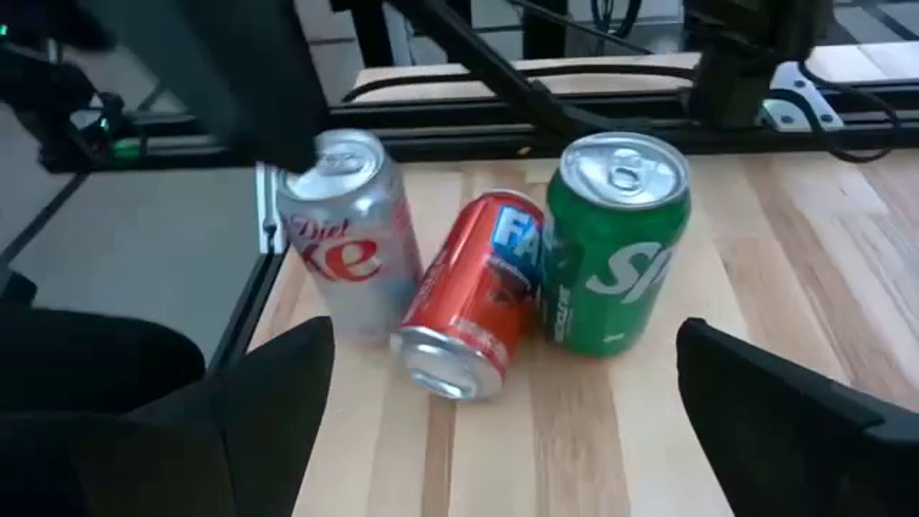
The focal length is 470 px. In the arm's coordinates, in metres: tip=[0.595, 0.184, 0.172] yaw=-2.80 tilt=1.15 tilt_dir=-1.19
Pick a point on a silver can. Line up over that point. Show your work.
Silver can: pixel (342, 203)
Where the gripper would land: below the picture
Offset right in the picture ≈ -0.070 m
Offset up in the picture ≈ 0.105 m
Picture right, in the arm's axes = (cos(yaw), sin(yaw)) = (cos(-2.80), sin(-2.80)) = (-0.942, -0.335)
Picture up, in the arm's axes = (-sin(yaw), cos(yaw)) = (0.335, -0.942)
Move = offset right * picture right + offset up * picture up = -0.070 * (-0.942, -0.335) + 0.105 * (0.335, -0.942) = (0.101, -0.075) m
New position = tip + move = (0.595, 0.184) + (0.101, -0.075) = (0.696, 0.109) m
Length of the move = sqrt(0.101^2 + (-0.075)^2) = 0.126 m
Lined up before the move (within 0.02 m)? 0.126 >= 0.02, so no
